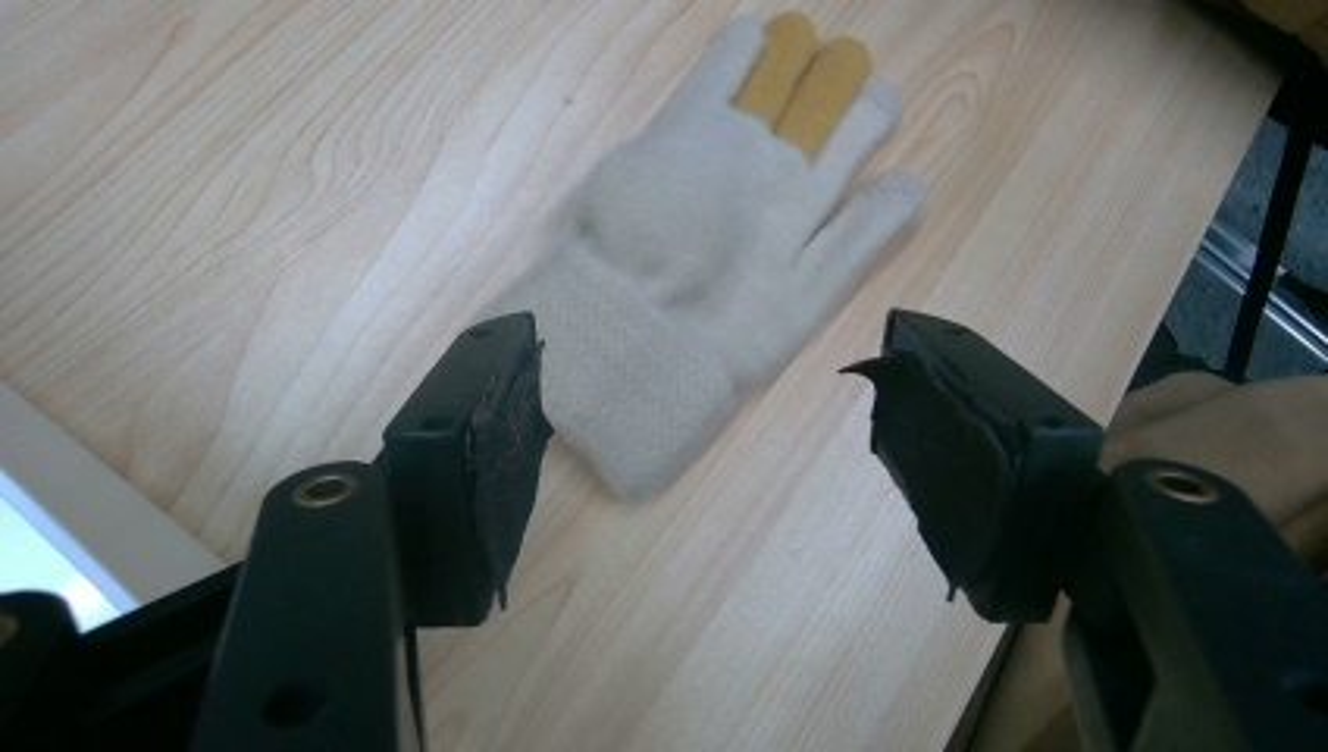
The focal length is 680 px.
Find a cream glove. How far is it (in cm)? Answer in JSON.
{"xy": [706, 258], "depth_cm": 22.4}
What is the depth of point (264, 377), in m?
0.21
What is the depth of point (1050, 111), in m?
0.29
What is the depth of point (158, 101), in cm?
23.1
